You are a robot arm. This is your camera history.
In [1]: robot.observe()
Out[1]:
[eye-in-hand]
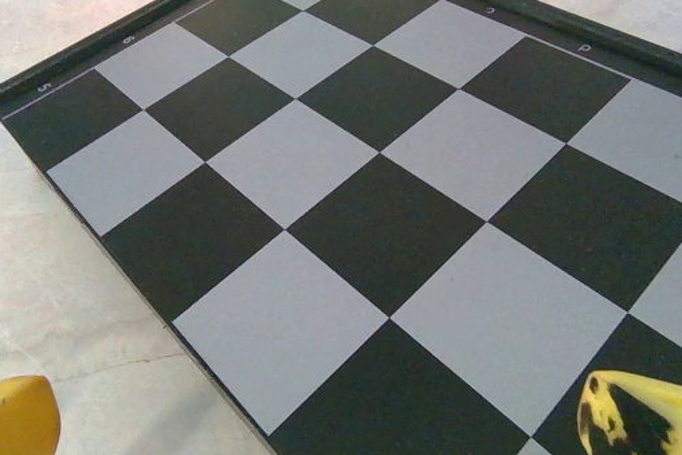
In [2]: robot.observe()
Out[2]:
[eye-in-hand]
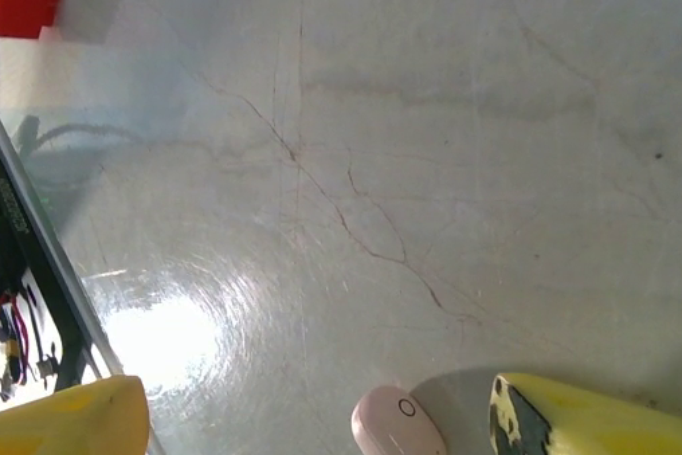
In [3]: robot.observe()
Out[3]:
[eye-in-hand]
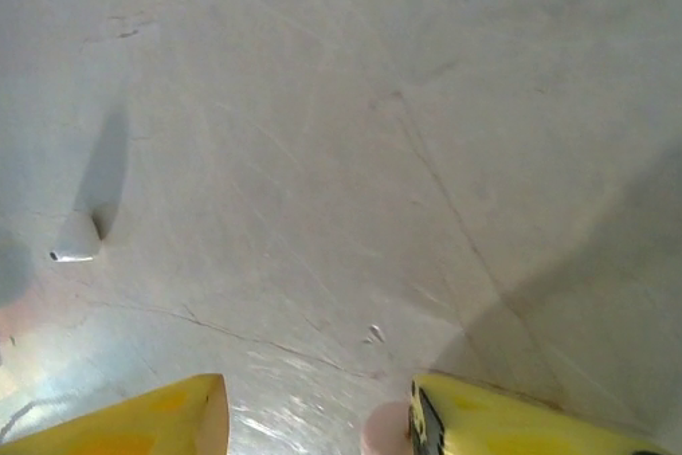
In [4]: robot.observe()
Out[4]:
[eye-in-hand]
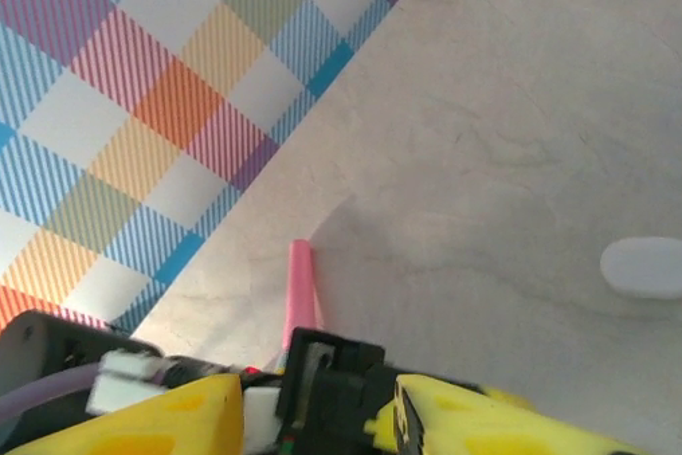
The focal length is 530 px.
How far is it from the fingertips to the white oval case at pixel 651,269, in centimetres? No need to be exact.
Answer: approx. 35 cm
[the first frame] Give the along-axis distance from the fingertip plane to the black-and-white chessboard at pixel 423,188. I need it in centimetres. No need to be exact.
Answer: approx. 7 cm
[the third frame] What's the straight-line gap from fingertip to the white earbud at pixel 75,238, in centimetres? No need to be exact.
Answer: approx. 11 cm
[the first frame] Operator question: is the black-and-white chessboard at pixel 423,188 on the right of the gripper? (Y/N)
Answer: Y
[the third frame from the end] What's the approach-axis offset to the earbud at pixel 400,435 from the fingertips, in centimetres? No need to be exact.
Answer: approx. 1 cm
